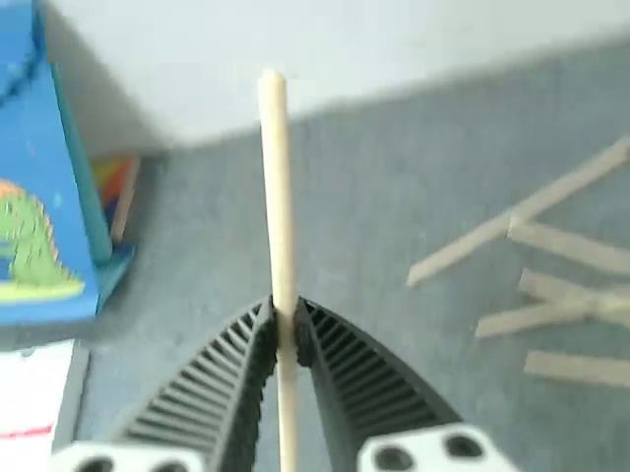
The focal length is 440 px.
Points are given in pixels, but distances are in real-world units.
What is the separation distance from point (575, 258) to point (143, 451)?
35.7 centimetres

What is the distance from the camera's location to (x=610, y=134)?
392 mm

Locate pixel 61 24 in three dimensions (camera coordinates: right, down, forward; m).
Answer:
(-0.243, -0.207, 0.432)

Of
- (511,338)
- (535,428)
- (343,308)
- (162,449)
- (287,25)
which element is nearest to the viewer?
(162,449)

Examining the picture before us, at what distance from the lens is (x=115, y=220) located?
0.50m

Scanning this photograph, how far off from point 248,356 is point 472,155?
14.55 inches

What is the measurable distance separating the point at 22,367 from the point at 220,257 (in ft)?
0.68

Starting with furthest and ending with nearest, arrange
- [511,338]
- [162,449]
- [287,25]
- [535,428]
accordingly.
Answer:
[287,25] > [511,338] > [535,428] > [162,449]

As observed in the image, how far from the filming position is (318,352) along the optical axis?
10.7 centimetres

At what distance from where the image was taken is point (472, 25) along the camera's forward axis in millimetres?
405

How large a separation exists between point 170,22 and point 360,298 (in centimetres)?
31.6

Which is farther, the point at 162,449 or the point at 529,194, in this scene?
the point at 529,194

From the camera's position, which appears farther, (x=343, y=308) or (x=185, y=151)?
(x=185, y=151)

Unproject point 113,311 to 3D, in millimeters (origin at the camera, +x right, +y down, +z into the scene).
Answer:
(-191, 72, 429)

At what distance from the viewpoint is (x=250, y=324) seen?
0.12m

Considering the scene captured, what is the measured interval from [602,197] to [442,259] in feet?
0.45

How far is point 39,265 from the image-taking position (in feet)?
1.37

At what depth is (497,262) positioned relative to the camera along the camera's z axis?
35.8 centimetres

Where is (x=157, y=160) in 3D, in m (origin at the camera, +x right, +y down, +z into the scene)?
(-0.185, -0.091, 0.532)

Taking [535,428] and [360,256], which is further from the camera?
[360,256]

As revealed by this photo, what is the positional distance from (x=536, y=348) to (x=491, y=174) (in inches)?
6.28

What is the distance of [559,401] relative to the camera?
0.976ft

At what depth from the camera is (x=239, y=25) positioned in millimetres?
423
